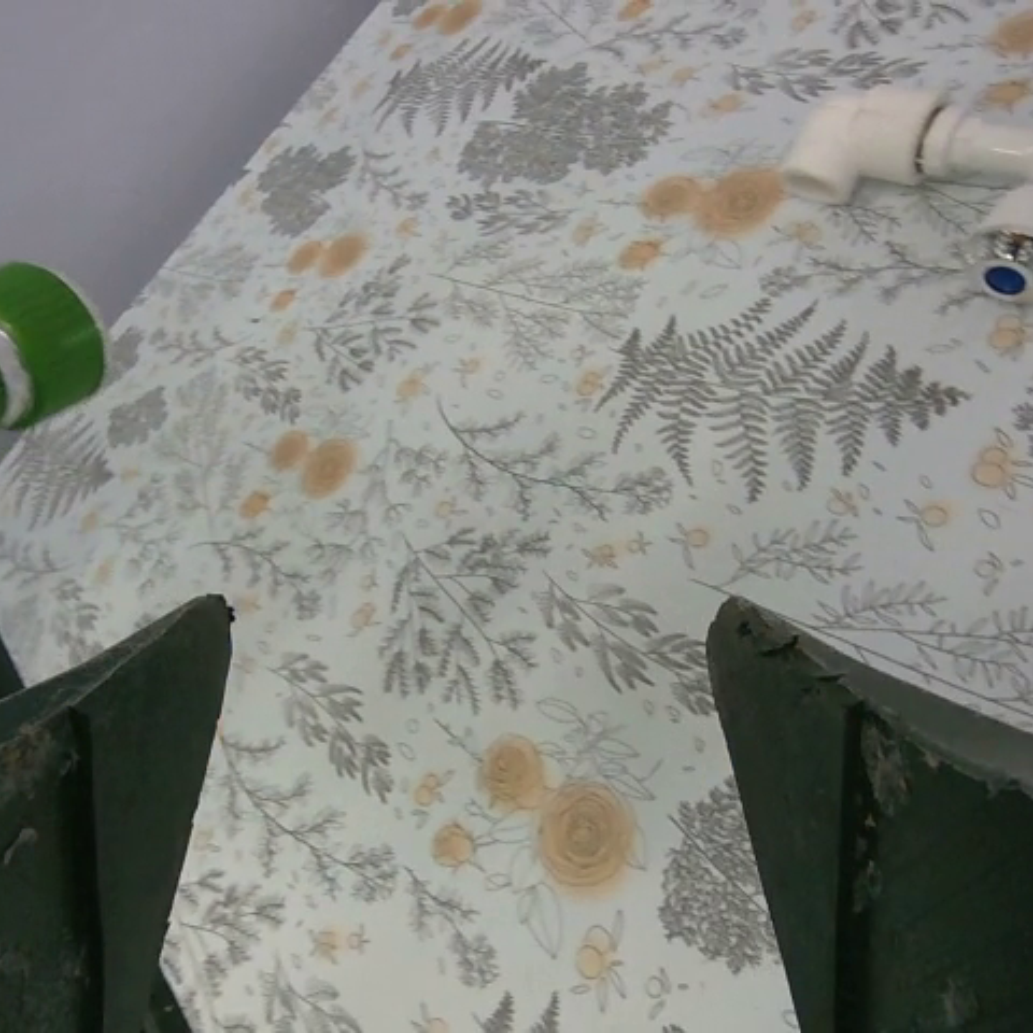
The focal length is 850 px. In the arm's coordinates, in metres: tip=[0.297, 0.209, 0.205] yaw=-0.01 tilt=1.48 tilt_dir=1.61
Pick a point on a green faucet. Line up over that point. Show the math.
Green faucet: at (1, 349)
Where the gripper would land: (732, 837)
Offset right in the picture ≈ -0.095 m
Offset up in the picture ≈ 0.071 m
Picture right, in the arm's axes = (cos(yaw), sin(yaw)) = (cos(-0.01), sin(-0.01)) = (1.000, -0.010)
Picture up, in the arm's axes = (-sin(yaw), cos(yaw)) = (0.010, 1.000)
Move = offset right × picture right + offset up × picture up = -0.095 × (1.000, -0.010) + 0.071 × (0.010, 1.000) = (-0.094, 0.072) m
Goal = tip + move = (0.297, 0.209) + (-0.094, 0.072) = (0.203, 0.281) m
Distance to move = √((-0.094)² + 0.072²) = 0.118 m
Already lined up (within 0.02 m)? 0.118 ≥ 0.02, so no
